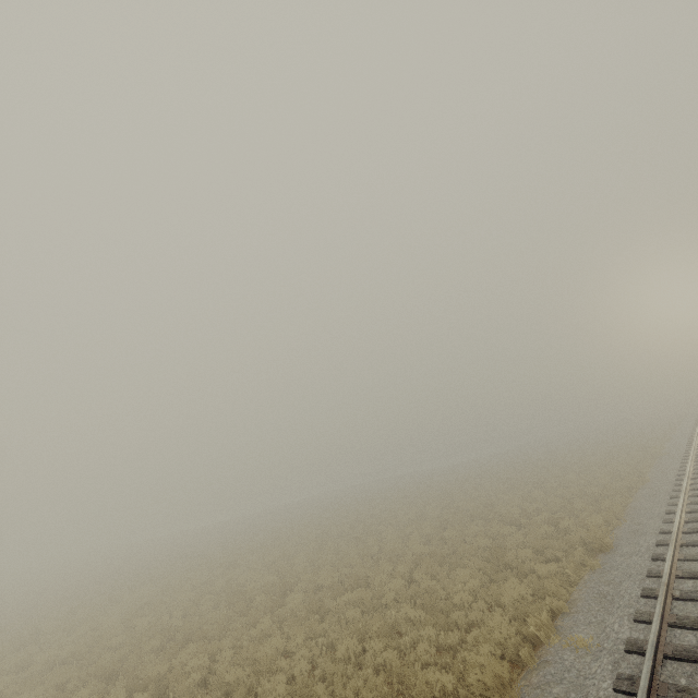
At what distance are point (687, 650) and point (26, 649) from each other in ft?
77.8

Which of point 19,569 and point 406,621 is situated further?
point 19,569

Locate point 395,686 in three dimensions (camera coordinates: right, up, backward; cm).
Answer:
(93, -680, -704)

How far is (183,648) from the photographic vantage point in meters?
11.1

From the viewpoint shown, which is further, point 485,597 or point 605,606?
point 485,597

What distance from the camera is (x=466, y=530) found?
16.8 meters

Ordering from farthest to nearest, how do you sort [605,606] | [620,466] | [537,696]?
[620,466], [605,606], [537,696]

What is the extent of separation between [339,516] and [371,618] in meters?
20.2

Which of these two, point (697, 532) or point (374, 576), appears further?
point (374, 576)

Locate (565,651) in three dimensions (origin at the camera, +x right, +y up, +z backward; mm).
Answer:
(4221, -5901, -6805)

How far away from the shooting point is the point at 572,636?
7062 mm

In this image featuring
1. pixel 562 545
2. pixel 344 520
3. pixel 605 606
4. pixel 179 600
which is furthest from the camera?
pixel 344 520

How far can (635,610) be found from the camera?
287 inches

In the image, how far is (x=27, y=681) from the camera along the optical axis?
37.3 ft

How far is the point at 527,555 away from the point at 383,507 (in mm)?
20029

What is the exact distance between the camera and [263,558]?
72.9ft

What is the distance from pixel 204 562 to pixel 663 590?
26.8 metres

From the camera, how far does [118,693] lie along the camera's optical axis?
956 centimetres

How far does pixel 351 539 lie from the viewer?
22.4 metres

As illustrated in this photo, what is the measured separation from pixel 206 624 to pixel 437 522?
40.3 ft
